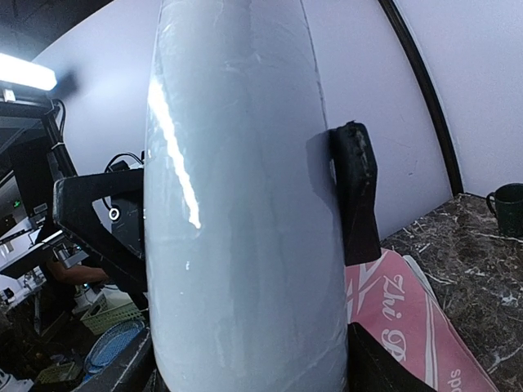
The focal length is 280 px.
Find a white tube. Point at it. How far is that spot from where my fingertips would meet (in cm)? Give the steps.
Where the fingertips would meet: pixel (255, 338), depth ≈ 9.4 cm
White tube: pixel (243, 248), depth ≈ 6.2 cm
Ahead = object depth − fingertip depth = 6.2 − 9.4 = -3.2 cm
Right of the fingertips ≈ -0.3 cm
Down from the fingertips ≈ -4.0 cm
Straight-line distance = √(ahead² + right² + down²) = √((-3.2)² + (-0.3)² + (-4.0)²) = 5.1 cm
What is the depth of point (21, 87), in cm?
45.7
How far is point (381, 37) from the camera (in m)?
0.653
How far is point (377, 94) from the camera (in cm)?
68.3
